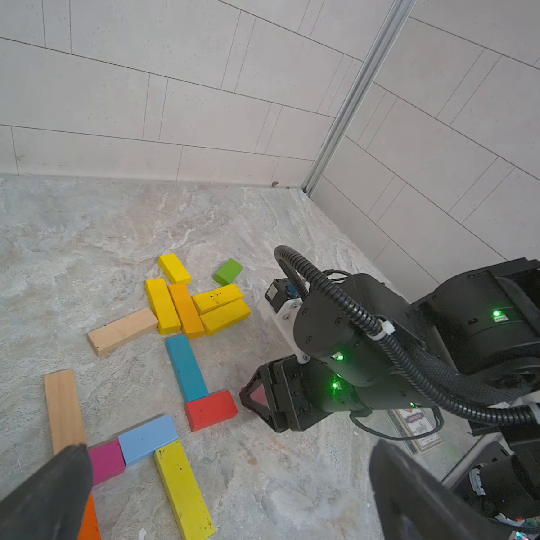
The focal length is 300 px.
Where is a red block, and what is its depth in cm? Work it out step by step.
Position in the image: (212, 409)
Endpoints: (188, 418), (234, 402)
Size in pixels = sqrt((234 - 188)**2 + (418 - 402)**2) = 49 px
Physical size ~ 6.0 cm
Depth = focal length * physical size / size in pixels = 300 * 6.0 / 49 = 36.7 cm
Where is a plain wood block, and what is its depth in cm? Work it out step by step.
Position in the image: (110, 336)
Endpoints: (91, 345), (153, 314)
Size in pixels = sqrt((153 - 91)**2 + (345 - 314)**2) = 69 px
Physical size ~ 8.7 cm
Depth = focal length * physical size / size in pixels = 300 * 8.7 / 69 = 37.8 cm
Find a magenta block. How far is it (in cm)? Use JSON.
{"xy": [107, 456], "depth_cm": 30.1}
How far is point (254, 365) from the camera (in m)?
0.44
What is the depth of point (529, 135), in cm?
57.1
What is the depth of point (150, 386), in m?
0.37
